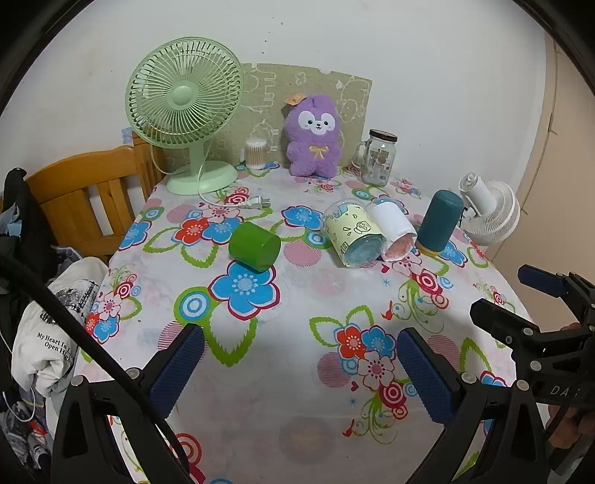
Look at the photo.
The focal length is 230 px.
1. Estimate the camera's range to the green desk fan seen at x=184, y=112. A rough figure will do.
Roughly 29cm from the viewpoint.
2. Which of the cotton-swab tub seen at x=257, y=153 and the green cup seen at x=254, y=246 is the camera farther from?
The cotton-swab tub is further away.
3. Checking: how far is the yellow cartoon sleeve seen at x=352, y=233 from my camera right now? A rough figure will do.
Estimated at 28cm.
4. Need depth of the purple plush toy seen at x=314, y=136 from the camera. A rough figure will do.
That's 48cm.
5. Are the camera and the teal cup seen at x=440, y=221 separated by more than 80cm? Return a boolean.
False
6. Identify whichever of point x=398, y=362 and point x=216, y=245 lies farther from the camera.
Farther: point x=216, y=245
